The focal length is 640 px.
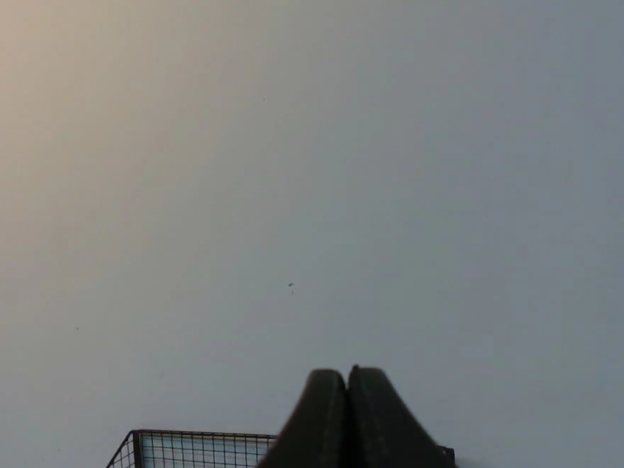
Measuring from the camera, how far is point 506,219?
1.816 ft

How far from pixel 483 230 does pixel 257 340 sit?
0.795 feet

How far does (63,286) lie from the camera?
0.681 m

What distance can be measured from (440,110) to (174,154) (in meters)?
0.254

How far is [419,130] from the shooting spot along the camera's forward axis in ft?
1.838

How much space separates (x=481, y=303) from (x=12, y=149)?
0.489 m

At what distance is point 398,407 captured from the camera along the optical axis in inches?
3.75

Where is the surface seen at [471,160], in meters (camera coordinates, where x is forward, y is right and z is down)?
(0.553, 0.137, -0.063)

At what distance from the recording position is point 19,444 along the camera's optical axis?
2.400 ft

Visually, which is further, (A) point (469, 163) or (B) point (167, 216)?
(B) point (167, 216)

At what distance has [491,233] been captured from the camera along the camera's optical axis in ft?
1.834

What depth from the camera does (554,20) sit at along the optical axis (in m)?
0.520

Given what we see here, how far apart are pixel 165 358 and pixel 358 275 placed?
225 millimetres

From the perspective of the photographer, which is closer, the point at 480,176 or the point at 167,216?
the point at 480,176

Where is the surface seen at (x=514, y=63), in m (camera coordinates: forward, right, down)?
(0.532, 0.167, -0.141)

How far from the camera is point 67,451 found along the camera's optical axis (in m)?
0.717

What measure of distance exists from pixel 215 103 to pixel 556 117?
30.1cm

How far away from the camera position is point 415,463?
0.267 feet

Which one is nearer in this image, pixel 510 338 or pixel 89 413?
pixel 510 338

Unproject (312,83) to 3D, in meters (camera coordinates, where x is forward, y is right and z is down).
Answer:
(0.577, 0.000, -0.134)

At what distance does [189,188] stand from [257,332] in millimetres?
156
